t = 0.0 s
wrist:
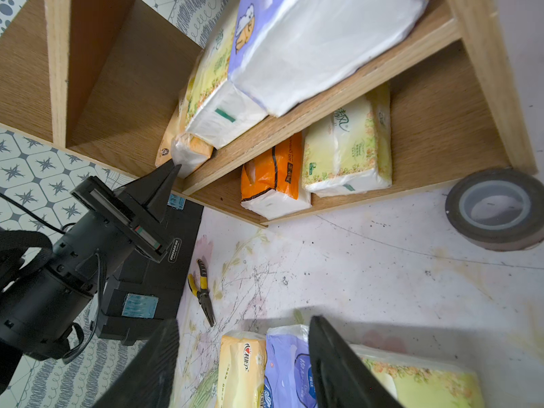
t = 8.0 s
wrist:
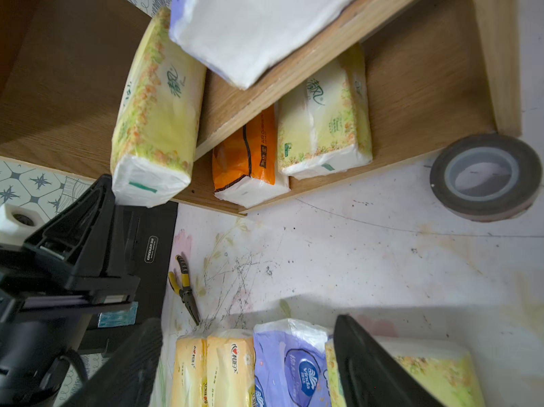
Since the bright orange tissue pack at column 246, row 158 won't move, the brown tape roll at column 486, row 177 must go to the left in the image to meet it.
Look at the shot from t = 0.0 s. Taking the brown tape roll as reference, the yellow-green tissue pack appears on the left side in the photo.
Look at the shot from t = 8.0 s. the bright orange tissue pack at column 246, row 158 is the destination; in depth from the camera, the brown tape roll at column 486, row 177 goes farther
